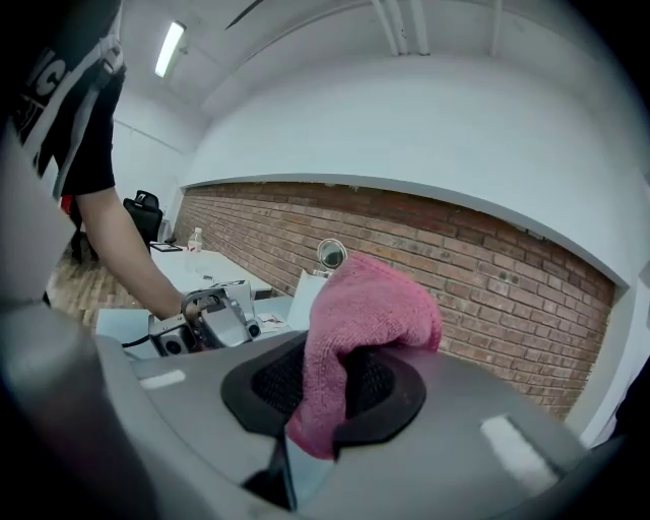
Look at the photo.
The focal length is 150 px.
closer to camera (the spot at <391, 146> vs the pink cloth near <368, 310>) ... pink cloth near <368, 310>
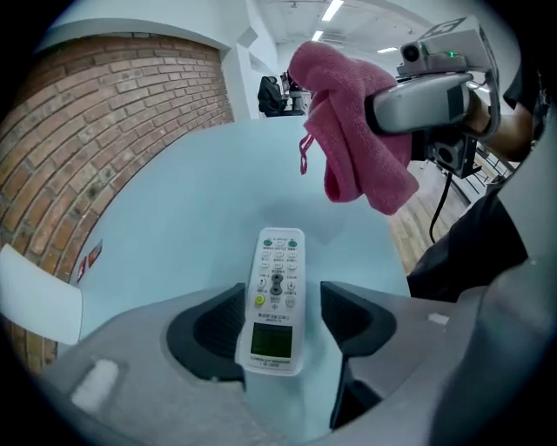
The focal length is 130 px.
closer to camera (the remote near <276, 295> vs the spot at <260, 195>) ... remote near <276, 295>
